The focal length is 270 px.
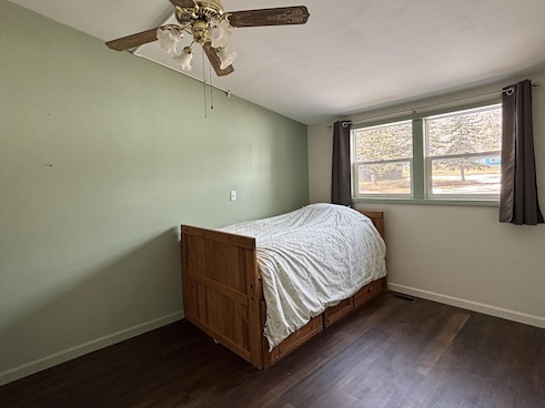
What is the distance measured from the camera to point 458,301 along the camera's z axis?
2.98 meters

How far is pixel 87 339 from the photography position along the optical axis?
2.01 m

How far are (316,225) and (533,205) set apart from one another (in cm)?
178

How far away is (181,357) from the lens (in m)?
2.02

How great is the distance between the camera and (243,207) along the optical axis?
3238mm

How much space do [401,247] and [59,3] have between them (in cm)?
387

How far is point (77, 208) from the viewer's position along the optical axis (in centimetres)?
194

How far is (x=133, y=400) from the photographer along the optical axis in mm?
1594

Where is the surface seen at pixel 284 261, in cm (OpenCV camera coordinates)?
(7, 42, 204)

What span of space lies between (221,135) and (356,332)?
2347mm

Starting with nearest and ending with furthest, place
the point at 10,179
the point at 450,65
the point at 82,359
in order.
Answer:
the point at 10,179 < the point at 82,359 < the point at 450,65

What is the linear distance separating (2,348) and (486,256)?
13.3 ft

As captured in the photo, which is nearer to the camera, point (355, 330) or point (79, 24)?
point (79, 24)

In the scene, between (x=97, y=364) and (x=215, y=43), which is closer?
(x=215, y=43)

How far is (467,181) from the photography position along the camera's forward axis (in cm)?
293

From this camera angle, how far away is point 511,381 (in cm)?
190

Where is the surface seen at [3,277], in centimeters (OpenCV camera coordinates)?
(-182, 49, 164)

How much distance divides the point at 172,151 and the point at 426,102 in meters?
2.74

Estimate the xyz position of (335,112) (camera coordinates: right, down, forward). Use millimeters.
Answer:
(786, -1203, 3533)

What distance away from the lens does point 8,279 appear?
1653mm

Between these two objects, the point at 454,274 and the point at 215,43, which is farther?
the point at 454,274

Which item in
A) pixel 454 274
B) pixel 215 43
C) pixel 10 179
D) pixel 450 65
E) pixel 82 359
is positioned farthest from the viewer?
pixel 454 274

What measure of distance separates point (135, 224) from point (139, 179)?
1.34ft
